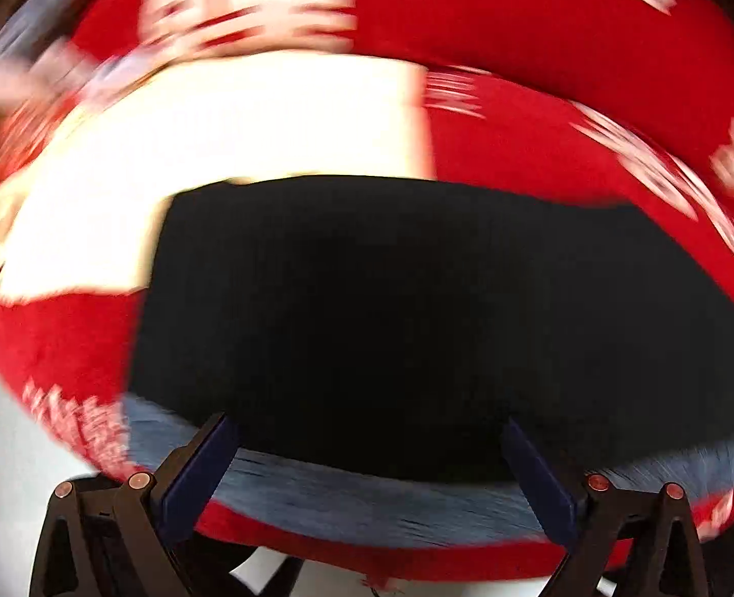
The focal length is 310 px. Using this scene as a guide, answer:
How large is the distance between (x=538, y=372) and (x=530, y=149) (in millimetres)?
199

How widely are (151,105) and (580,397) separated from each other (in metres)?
0.453

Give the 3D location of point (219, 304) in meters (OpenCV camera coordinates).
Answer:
(-0.067, 0.002, 0.133)

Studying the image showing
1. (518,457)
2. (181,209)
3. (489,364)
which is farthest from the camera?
(181,209)

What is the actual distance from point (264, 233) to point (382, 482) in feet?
0.397

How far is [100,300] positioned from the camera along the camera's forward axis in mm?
148

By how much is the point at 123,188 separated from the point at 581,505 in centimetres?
31.7

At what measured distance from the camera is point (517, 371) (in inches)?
4.40

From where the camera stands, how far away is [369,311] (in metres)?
0.126

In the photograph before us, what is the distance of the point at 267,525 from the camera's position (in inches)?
4.13

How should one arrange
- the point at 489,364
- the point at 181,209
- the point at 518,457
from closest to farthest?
1. the point at 518,457
2. the point at 489,364
3. the point at 181,209

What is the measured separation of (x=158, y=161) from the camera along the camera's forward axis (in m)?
0.200

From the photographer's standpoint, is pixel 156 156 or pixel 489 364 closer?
pixel 489 364

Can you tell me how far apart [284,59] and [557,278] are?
0.389 meters

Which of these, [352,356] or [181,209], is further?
[181,209]

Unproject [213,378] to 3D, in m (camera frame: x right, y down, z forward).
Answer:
(-0.067, 0.034, 0.121)

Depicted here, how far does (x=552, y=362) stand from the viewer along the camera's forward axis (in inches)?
4.38

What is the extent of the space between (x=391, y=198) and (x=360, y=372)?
82 millimetres

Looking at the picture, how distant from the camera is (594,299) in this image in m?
0.118

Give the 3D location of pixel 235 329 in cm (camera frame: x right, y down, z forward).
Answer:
(-5.7, 1.3, 12.8)

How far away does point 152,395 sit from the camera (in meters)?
0.122

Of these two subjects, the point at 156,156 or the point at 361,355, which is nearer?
the point at 361,355

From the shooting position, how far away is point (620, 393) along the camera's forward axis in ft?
0.336
